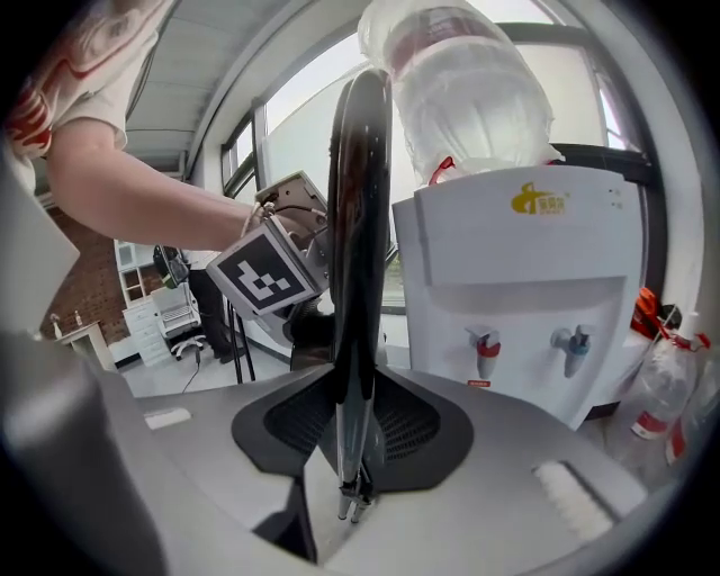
(1) Give the depth of the point at (394,276) relative to the camera. Answer in centimetres.
Solution: Approximately 94.9 cm
(2) Give the depth of the point at (280,141) relative to the camera. Answer in centimetres.
Solution: Approximately 105.6 cm
(3) Give the depth of the point at (448,278) relative to the camera. Answer in centimetres.
Solution: Approximately 15.7 cm
